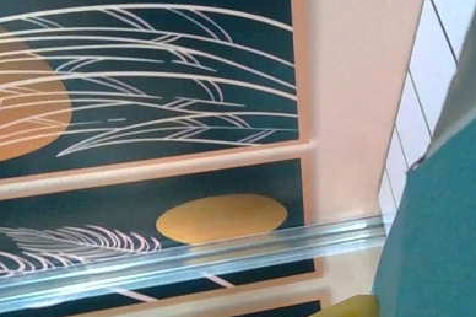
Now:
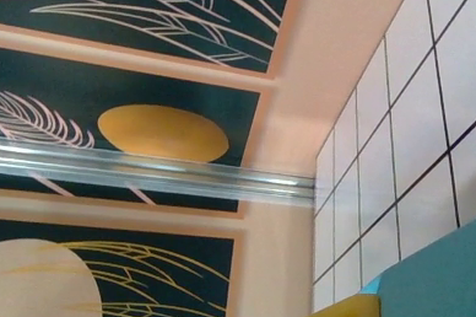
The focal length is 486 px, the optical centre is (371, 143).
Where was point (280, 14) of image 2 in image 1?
[293, 82]
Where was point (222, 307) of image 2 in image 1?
out of view
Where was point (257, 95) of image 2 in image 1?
[297, 160]
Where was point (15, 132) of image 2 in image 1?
[87, 256]
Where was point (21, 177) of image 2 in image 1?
[106, 295]
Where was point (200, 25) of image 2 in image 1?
[218, 117]
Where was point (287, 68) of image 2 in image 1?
[319, 128]
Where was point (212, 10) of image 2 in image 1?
[224, 101]
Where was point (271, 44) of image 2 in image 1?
[295, 112]
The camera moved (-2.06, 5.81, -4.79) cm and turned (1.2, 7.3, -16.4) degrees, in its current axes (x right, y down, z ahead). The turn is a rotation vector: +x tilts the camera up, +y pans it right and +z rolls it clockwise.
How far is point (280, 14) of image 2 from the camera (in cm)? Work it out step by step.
Same point in image 1: (293, 82)
Lens distortion: small
Without the rotation = (293, 82) rotated by (-1.2, -7.3, 16.4) degrees = (249, 62)
Disparity in y = 62 - 14 = 48 px
Pixels from centre = 62 - 143 = -81 px
Depth = (focal length * move down - pixels from centre * move ahead) / disparity = (486 * 5.81 - (-81) * (-4.79)) / 48 = (2823.66 - 387.99) / 48 = 2435.67 / 48 = 50.7 cm
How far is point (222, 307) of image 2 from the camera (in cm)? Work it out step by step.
Same point in image 1: out of view, so can't triangulate
Depth by eye ~ 72.0 cm
